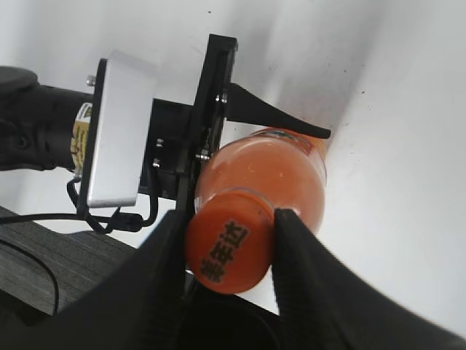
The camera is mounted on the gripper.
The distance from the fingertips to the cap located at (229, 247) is 0.016 m.
